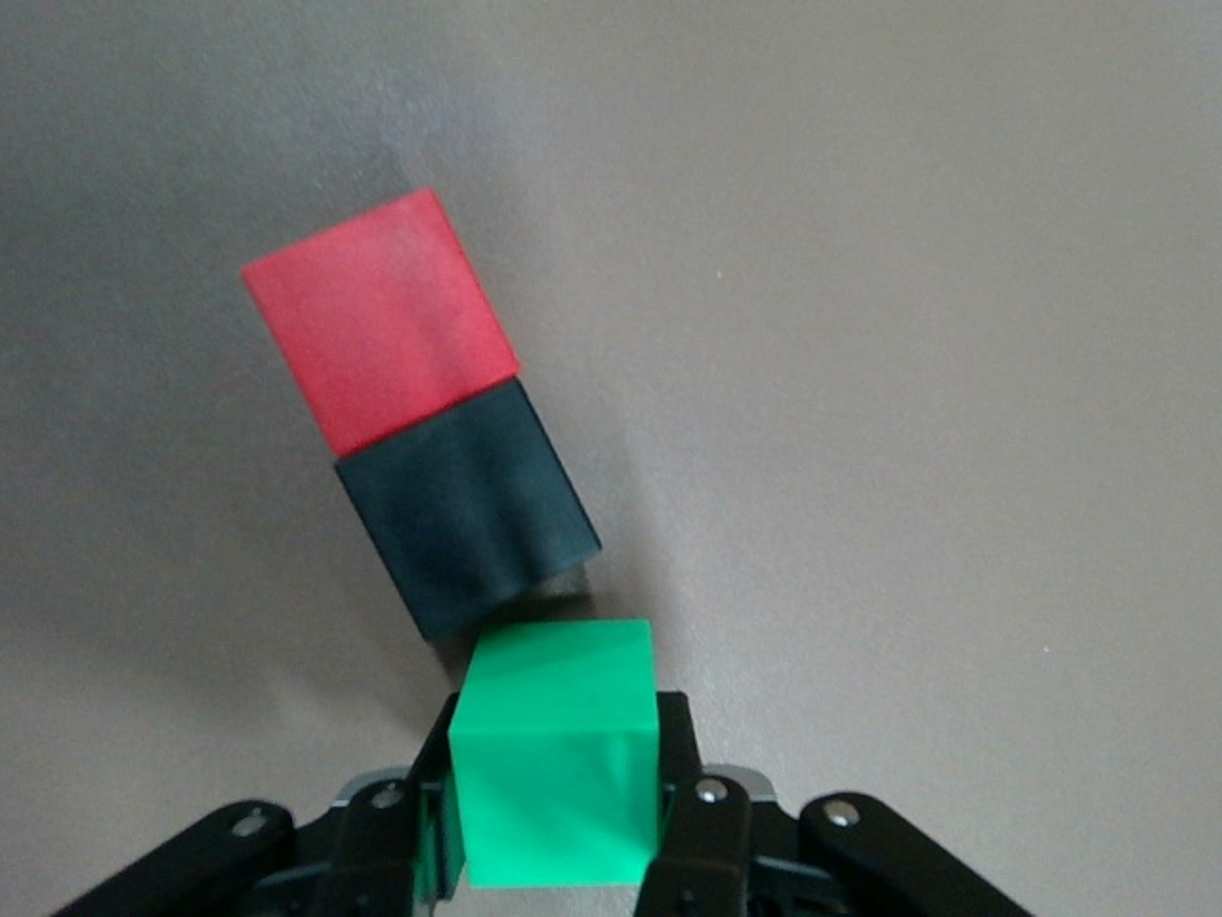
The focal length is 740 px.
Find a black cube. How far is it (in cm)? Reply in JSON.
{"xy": [468, 526], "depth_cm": 12.4}
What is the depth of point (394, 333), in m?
0.122
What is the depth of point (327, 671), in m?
0.159
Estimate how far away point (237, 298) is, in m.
0.154
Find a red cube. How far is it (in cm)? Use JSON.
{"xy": [379, 316], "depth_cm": 12.1}
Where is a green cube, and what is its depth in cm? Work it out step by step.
Pixel: (560, 755)
Opposite edges: (451, 757), (659, 751)
Apparent span = √((659 - 451)² + (757 - 751)²) = 208 px
Physical span ≈ 3.5 cm
Distance = focal length · physical span / apparent span = 740 · 3.5 / 208 = 12.5 cm
